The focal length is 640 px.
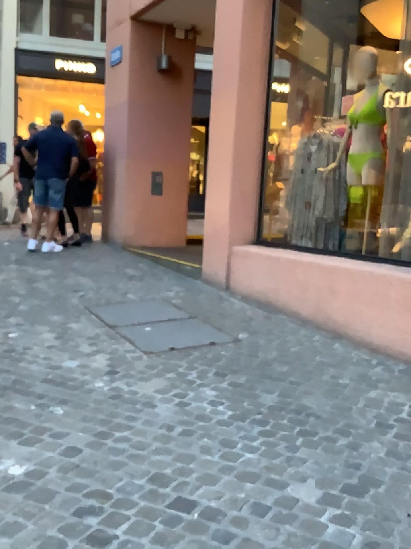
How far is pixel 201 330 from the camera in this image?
4.59 metres

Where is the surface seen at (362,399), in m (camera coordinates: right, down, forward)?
(0.81, 0.64, 3.32)

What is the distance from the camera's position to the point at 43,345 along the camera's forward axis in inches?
165

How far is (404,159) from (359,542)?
3.33 metres

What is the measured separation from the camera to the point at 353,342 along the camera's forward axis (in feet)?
14.3

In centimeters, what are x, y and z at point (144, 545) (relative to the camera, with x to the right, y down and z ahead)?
(-19, 85, 200)

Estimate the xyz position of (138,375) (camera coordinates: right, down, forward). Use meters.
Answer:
(-0.38, 0.58, 3.66)

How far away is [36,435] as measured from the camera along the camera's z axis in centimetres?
281

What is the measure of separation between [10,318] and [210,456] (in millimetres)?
2698

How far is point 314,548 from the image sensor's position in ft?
6.56

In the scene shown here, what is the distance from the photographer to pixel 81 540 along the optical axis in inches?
79.8

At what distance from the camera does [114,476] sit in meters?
2.44

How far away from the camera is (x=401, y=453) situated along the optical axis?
269 centimetres

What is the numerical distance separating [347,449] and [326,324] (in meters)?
1.98

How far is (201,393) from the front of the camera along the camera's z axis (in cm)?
339
